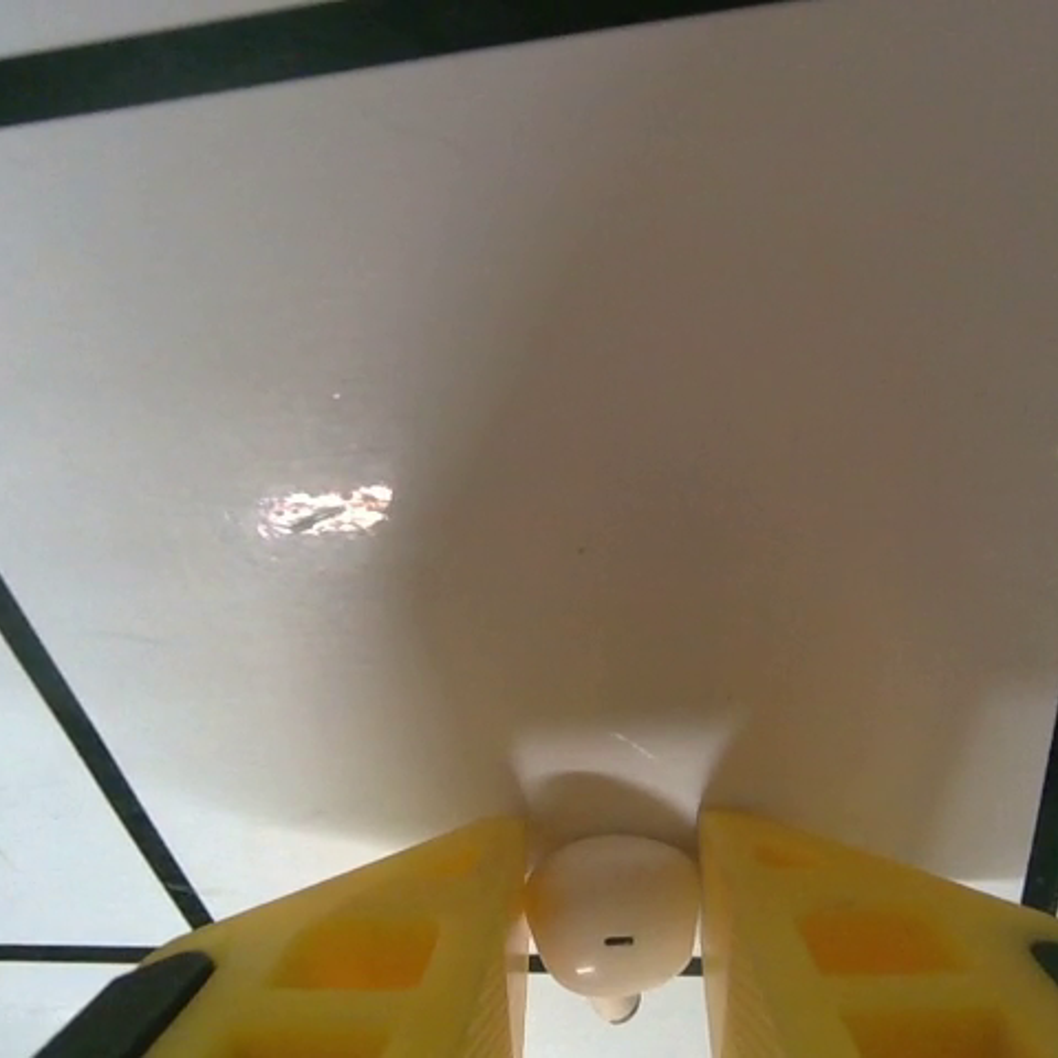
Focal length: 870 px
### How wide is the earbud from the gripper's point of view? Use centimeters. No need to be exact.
2 cm.

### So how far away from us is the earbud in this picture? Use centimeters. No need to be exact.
9 cm.

